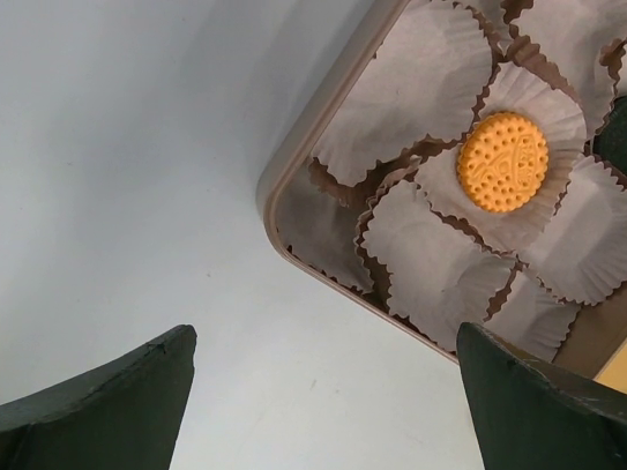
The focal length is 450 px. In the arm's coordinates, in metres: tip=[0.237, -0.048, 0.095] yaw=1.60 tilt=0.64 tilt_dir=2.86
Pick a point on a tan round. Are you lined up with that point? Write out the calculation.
Tan round: pixel (502, 161)
Spot straight below the gripper: (289, 268)
Offset right in the picture ≈ 0.107 m
Offset up in the picture ≈ 0.052 m
Picture right, in the arm's axes = (cos(yaw), sin(yaw)) = (cos(1.60), sin(1.60)) = (-0.029, 1.000)
Picture up, in the arm's axes = (-sin(yaw), cos(yaw)) = (-1.000, -0.029)
Move = offset right × picture right + offset up × picture up = 0.107 × (-0.029, 1.000) + 0.052 × (-1.000, -0.029) = (-0.055, 0.105) m
Goal = tip + move = (0.237, -0.048) + (-0.055, 0.105) = (0.182, 0.057) m
Distance to move = √((-0.055)² + 0.105²) = 0.119 m
Lined up (within 0.02 m)? 0.119 ≥ 0.02, so no
